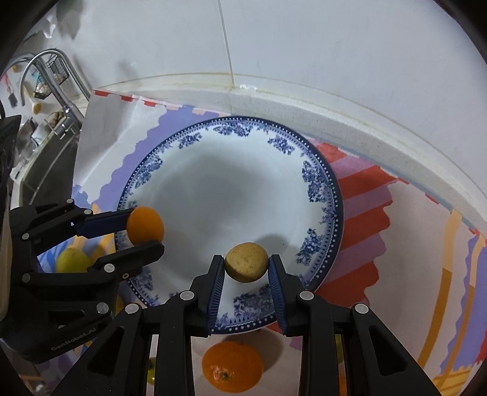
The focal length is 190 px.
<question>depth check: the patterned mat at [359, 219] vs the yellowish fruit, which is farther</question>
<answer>I'd go with the patterned mat.</answer>
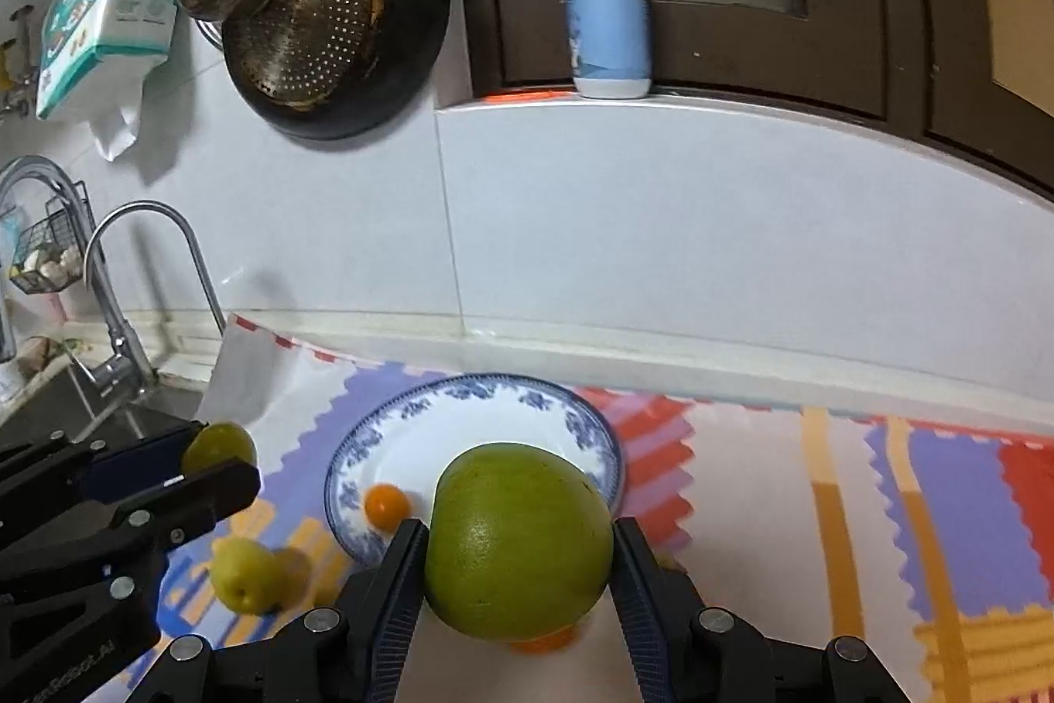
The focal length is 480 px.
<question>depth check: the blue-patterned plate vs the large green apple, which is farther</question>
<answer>I'd go with the blue-patterned plate.</answer>
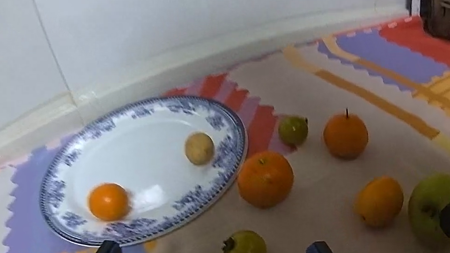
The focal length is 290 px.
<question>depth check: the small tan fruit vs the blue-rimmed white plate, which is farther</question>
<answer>I'd go with the blue-rimmed white plate.</answer>
